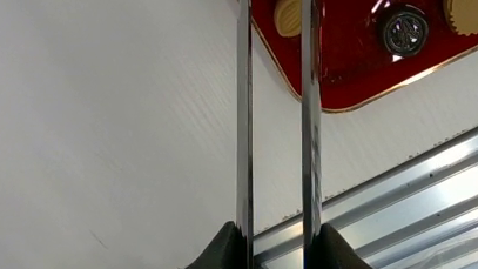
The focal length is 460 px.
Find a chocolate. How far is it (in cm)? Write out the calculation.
Pixel: (403, 26)
Opposite edges: (403, 5), (403, 56)
Apparent size = 56 - 5 = 51 px
Physical size ≈ 2.6 cm
Depth = focal length · physical size / apparent size = 460 · 2.6 / 51 = 23.5 cm
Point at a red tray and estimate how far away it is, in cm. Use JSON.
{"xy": [359, 72], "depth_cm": 26.3}
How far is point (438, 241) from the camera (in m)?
0.316
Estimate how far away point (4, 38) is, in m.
0.273
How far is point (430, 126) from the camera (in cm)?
27.9
